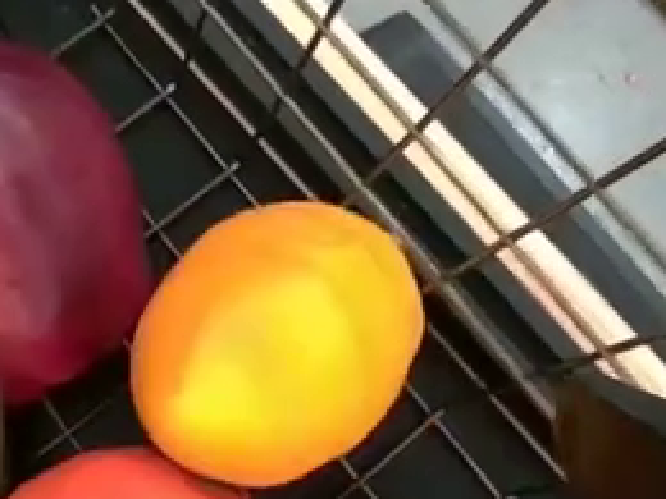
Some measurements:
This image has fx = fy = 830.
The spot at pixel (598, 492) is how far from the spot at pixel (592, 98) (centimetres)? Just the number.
64.0
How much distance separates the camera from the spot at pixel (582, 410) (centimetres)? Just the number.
10.4
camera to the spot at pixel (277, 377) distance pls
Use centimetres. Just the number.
15.0
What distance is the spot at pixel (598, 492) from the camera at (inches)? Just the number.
4.0
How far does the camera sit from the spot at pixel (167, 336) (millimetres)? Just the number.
154
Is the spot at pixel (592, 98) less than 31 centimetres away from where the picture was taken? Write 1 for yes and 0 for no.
0
